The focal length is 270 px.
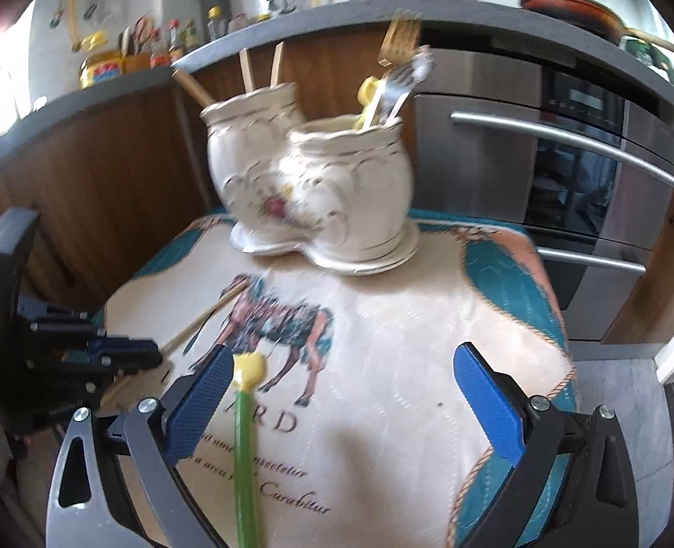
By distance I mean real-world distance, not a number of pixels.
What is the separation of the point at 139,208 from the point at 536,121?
702mm

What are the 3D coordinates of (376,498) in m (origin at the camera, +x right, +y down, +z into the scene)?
(0.018, 0.104, 0.095)

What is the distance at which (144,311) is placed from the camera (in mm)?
221

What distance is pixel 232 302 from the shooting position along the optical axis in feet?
0.716

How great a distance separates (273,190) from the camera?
19.5cm

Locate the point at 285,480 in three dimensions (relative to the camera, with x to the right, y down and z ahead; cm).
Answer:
(-2.6, 10.3, 10.7)

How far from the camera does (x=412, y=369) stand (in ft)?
0.492

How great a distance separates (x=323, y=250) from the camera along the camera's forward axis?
210 mm

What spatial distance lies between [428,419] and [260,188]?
19.0 centimetres

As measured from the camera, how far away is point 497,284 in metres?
0.190

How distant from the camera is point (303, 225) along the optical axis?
0.204m

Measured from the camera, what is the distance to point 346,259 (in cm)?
20.5

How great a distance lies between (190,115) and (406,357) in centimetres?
60.5

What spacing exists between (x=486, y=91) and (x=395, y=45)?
0.761ft

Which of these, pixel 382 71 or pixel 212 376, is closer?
pixel 212 376

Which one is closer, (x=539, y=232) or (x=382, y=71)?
(x=382, y=71)

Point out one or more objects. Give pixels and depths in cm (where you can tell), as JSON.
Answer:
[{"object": "steel oven", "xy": [588, 158]}, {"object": "white ceramic two-pot holder", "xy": [312, 179], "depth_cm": 16.5}]

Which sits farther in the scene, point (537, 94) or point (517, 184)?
point (517, 184)
